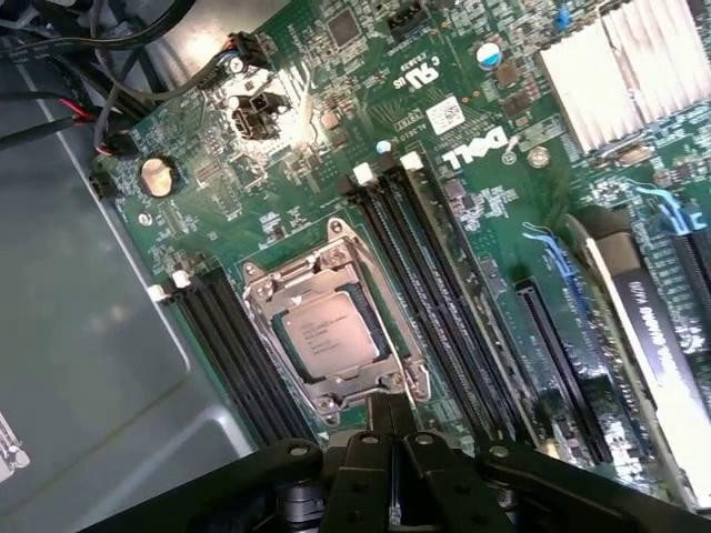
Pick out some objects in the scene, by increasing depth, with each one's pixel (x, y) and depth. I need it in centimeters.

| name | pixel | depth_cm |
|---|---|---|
| silver heat sink | [640, 63] | 15.0 |
| black cable | [47, 50] | 17.9 |
| black cable | [102, 57] | 18.1 |
| green motherboard | [360, 197] | 19.4 |
| black cable | [19, 138] | 19.6 |
| black cable | [102, 121] | 20.4 |
| silver CPU processor | [330, 314] | 21.7 |
| black cable | [27, 96] | 23.1 |

